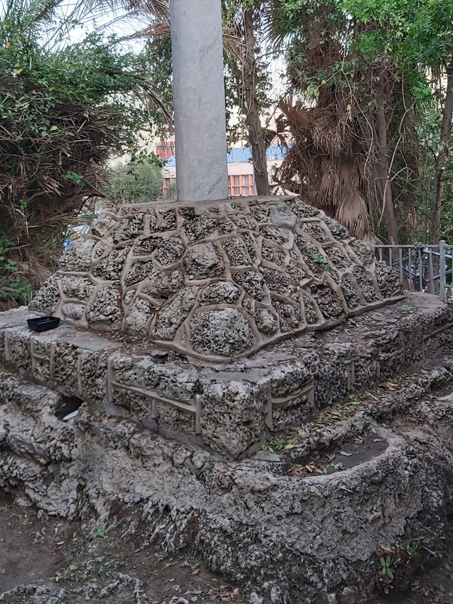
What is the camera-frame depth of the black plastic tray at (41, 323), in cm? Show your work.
Opposite edges: (27, 326), (60, 321)
Real size across the view ≈ 22.3 cm
Size in pixels = √((60 − 27)² + (326 − 321)²) = 33 px
Focal length ≈ 580 px
Depth = focal length × real size / size in pixels = 580 × 22.3 / 33 = 391.9 cm
